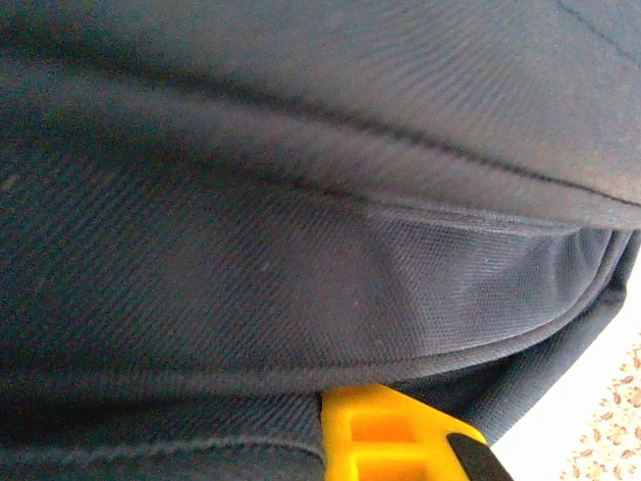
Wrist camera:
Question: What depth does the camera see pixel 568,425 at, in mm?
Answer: That's 590 mm.

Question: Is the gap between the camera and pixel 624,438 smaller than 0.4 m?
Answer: No

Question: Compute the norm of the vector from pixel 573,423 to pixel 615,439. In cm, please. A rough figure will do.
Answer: They're about 5 cm apart.

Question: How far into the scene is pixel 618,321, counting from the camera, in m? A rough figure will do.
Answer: Pixel 618,321 sits about 0.61 m away.

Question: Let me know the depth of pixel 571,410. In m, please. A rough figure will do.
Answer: Pixel 571,410 sits about 0.60 m away.

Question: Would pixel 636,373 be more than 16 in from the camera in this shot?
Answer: Yes

